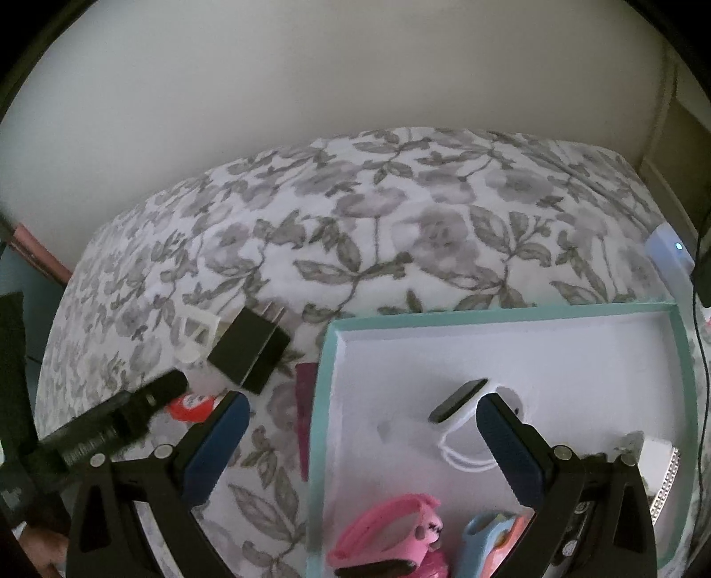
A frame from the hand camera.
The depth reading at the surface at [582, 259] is 18 centimeters.
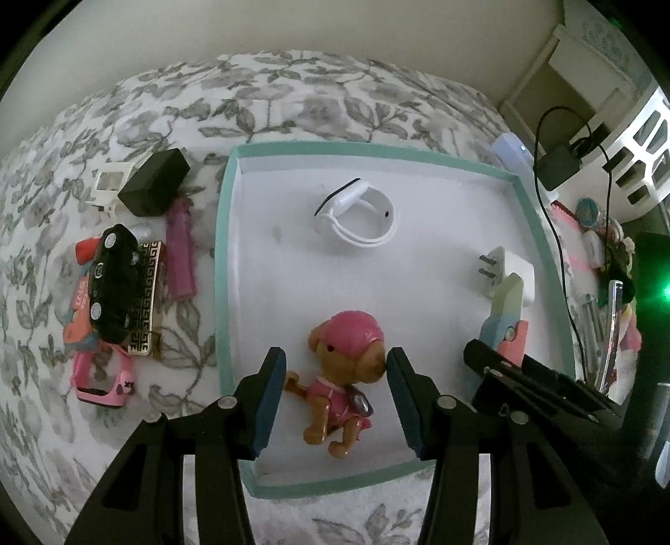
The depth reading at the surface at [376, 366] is 12 centimeters.
